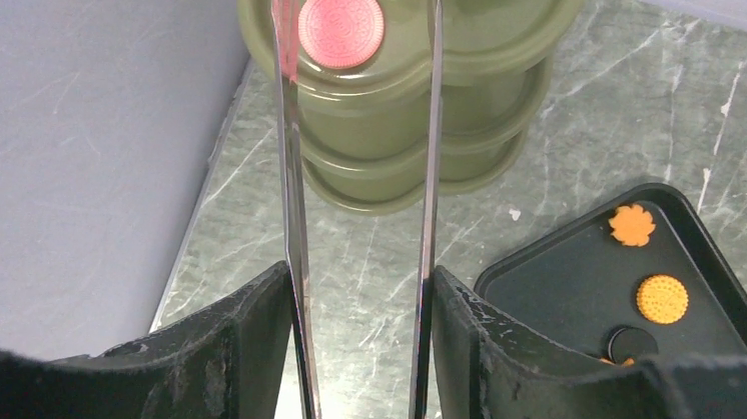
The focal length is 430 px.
Q: Which way does the orange cookie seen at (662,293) travel if it's shoved outward, away from the photo's middle, right or left?
A: Right.
Q: Would a gripper starting at the left edge of the image have less or more risk of hitting the orange cookie than one at the right edge?
A: Less.
